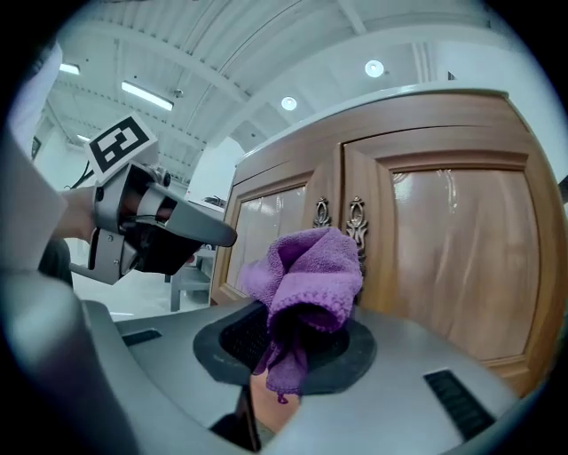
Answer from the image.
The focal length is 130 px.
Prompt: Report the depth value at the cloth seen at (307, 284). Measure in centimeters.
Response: around 7.2 cm

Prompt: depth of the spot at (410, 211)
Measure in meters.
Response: around 0.095 m

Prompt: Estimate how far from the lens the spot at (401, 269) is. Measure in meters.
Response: around 0.089 m

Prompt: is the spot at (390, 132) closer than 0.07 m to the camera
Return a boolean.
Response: false

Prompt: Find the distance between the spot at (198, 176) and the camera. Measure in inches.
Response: around 102.4 in

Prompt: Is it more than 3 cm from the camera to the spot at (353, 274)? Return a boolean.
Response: true

